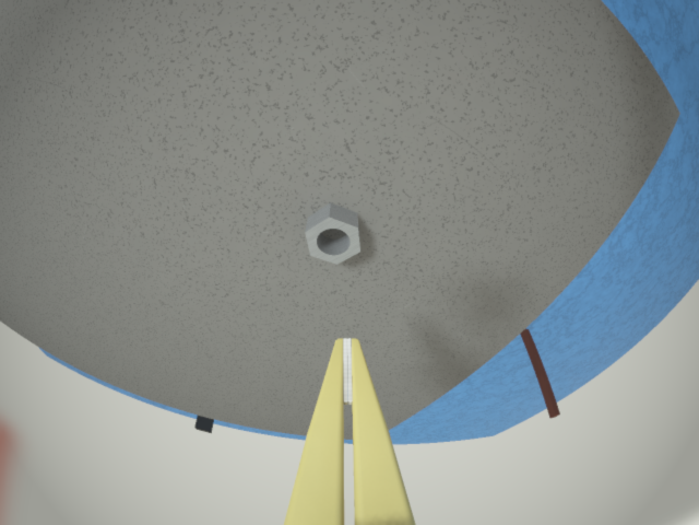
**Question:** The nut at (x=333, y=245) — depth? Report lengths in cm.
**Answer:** Approx. 22.3 cm.

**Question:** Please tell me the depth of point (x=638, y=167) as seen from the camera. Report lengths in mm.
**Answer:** Approx. 163 mm.

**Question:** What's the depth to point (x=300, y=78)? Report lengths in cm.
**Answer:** Approx. 14.5 cm.

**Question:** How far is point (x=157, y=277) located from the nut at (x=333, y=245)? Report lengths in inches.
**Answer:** Approx. 8.1 in.

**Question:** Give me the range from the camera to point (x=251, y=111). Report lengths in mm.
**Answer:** Approx. 158 mm.

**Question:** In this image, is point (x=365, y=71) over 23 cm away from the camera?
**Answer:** Nope.

